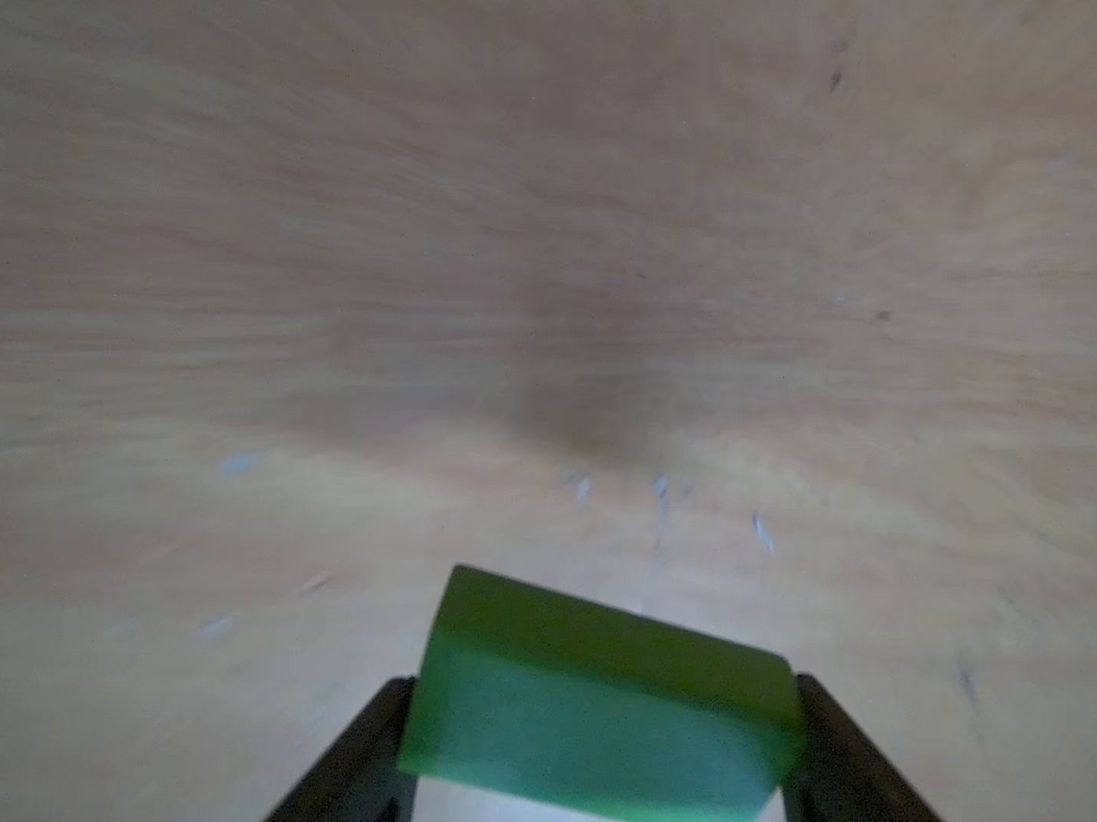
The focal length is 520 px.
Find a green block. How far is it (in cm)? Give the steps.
Location: (595, 709)
Endpoints: (422, 665), (790, 769)
Span in the image = √((790 − 422)² + (769 − 665)²) = 382 px
Real span ≈ 5.8 cm
Distance = focal length × real span ÷ span in the image = 520 × 5.8 ÷ 382 = 7.9 cm
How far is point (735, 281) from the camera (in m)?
0.132
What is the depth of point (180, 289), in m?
0.121
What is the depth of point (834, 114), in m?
0.129
